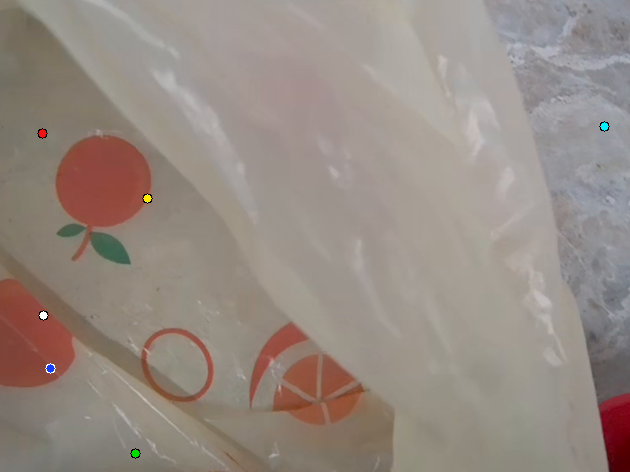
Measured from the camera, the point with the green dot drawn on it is 26 centimetres away.
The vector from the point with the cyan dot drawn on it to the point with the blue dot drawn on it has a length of 35 centimetres.
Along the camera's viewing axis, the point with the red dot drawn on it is 28 centimetres out.
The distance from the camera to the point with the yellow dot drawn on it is 28 centimetres.
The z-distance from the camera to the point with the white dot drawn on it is 26 centimetres.
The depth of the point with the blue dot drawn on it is 26 centimetres.
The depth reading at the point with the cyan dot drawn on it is 37 centimetres.
